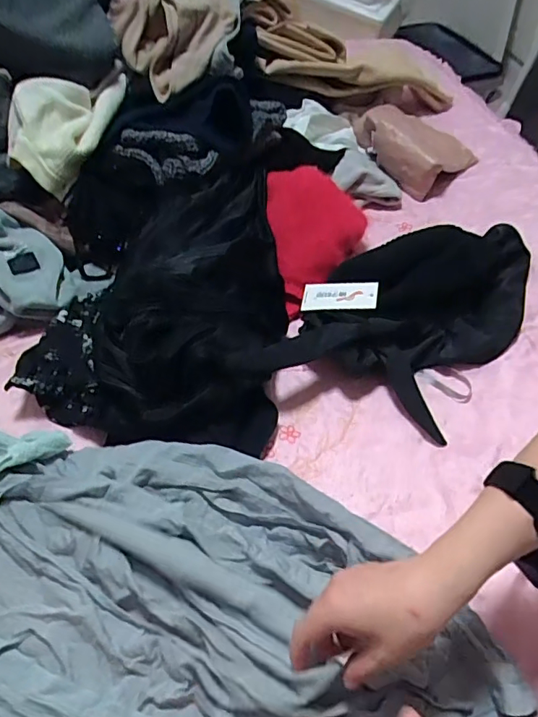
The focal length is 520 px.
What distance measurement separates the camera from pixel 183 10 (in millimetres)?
850

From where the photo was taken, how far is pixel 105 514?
0.516 metres

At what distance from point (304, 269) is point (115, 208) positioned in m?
0.314

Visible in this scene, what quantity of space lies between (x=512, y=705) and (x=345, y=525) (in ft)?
0.612

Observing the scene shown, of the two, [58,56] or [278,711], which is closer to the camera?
[278,711]

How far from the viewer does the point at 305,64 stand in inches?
40.84

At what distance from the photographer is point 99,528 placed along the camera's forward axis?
0.511 m

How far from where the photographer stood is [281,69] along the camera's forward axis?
103.1 centimetres

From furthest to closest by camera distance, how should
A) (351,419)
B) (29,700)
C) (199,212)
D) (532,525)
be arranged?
(199,212)
(351,419)
(29,700)
(532,525)

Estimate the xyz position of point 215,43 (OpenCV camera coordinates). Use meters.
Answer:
(-0.086, -0.502, 0.824)

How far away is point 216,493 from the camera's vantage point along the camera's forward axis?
541 millimetres

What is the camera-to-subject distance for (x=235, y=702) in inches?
16.13

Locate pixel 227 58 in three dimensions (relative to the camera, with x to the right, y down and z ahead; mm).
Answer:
(-69, -496, 855)

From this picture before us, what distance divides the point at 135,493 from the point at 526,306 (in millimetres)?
571

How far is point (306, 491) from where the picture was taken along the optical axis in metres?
0.527

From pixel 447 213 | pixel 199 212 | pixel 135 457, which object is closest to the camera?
pixel 135 457

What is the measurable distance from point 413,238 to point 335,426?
0.275 meters

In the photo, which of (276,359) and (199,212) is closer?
(276,359)

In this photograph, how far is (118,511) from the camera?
51.4 centimetres

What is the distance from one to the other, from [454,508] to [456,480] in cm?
3.2

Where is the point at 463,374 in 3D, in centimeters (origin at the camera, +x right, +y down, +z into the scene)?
(24.7, 2.1, 65.9)

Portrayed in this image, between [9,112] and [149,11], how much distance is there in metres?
0.281
